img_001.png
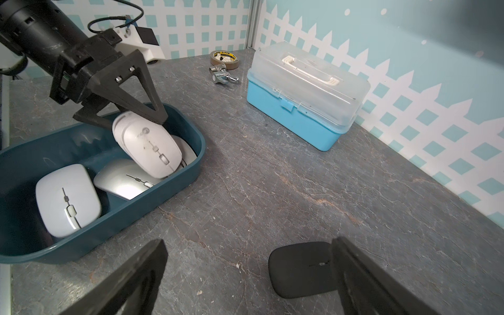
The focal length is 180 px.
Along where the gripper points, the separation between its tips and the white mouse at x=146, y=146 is 16cm.
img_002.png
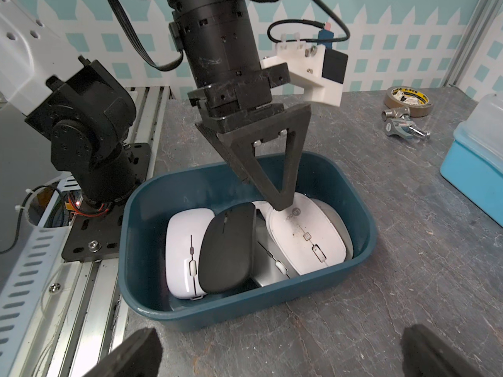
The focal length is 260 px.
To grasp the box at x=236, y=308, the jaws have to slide left.
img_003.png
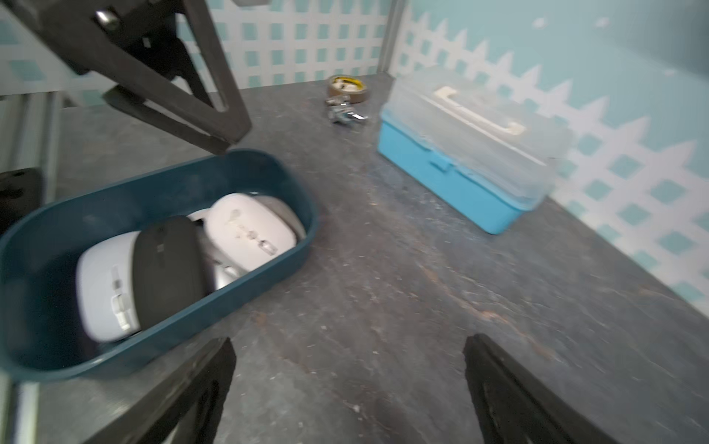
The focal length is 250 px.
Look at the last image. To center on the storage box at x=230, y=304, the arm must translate left.
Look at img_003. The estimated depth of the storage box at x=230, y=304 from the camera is 23cm.
